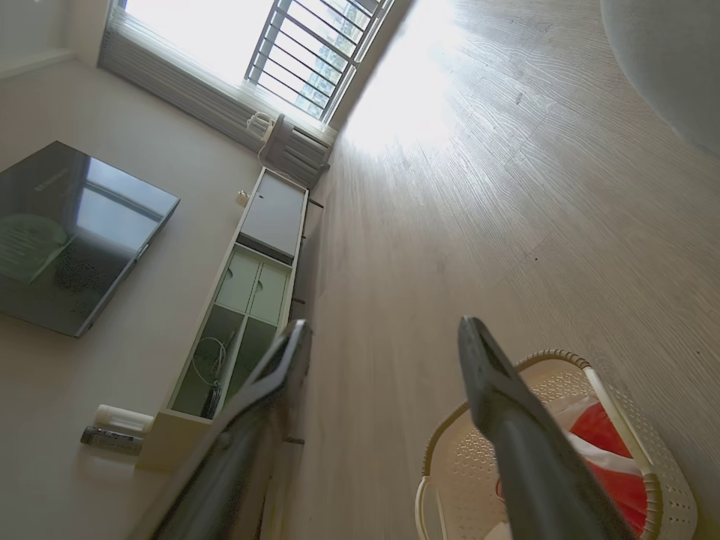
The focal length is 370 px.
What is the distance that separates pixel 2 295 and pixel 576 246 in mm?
1958

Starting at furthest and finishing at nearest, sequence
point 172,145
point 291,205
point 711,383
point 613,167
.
1. point 172,145
2. point 291,205
3. point 613,167
4. point 711,383

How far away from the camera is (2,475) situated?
45.21 inches

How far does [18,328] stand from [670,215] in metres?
2.043

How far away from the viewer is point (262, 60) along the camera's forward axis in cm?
325.5

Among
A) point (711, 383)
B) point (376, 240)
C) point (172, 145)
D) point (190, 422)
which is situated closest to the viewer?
point (711, 383)

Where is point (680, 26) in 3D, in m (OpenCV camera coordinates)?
(0.223, -0.170, 0.235)

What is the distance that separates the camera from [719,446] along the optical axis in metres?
0.360

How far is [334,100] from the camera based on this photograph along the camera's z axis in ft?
11.114

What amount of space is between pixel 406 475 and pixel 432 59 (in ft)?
5.834

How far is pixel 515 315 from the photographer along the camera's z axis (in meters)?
0.693

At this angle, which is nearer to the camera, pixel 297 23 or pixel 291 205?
pixel 291 205

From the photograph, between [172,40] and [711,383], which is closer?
[711,383]

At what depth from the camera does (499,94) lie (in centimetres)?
107.1

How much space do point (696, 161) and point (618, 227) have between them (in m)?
0.134

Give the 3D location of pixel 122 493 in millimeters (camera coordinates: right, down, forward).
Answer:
(-795, 751, 1258)

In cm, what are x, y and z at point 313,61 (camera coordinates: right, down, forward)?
(-41.0, -184.0, 325.4)

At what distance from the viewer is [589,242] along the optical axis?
0.607 meters

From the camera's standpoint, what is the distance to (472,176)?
102.7 centimetres

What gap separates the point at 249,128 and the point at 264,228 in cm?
141.1

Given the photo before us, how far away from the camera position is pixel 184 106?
10.625 feet

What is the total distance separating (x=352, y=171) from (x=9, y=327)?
1802mm

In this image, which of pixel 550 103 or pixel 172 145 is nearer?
pixel 550 103
